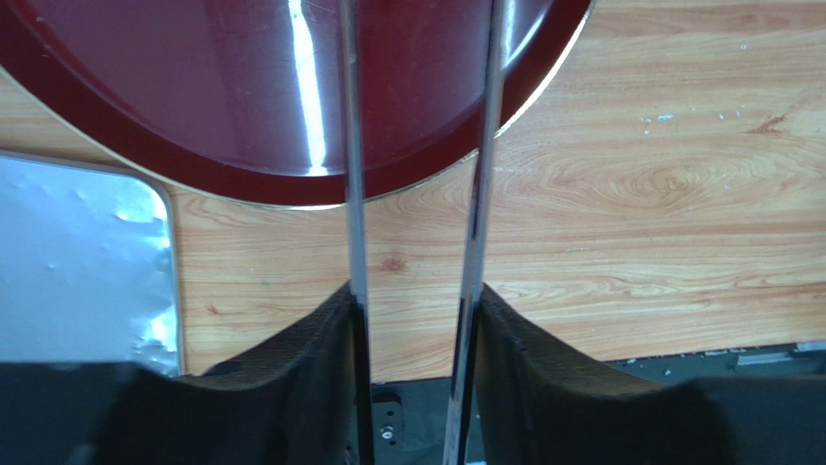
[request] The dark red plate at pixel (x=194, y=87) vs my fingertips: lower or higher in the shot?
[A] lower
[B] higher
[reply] B
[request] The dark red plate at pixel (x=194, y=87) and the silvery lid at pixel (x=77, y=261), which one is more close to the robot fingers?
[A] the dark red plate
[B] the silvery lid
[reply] A
